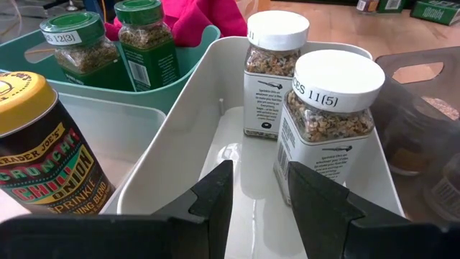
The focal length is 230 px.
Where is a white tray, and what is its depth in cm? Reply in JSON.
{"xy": [200, 139], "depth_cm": 20.7}
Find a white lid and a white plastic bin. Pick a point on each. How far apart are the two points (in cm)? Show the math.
White lid: pixel (277, 27), depth: about 16.8 cm
White plastic bin: pixel (118, 126), depth: about 19.5 cm
Difference in the image plane: about 14.6 cm
Depth difference = 19.5 - 16.8 = 2.7 cm
Straight-line distance = sqrt(difference in the image plane^2 + depth difference^2) = sqrt(14.6^2 + 2.7^2) = 14.8 cm
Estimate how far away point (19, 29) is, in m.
2.914
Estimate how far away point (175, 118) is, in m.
0.156
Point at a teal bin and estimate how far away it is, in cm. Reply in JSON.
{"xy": [159, 98], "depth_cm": 17.3}
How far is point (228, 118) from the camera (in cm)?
26.4
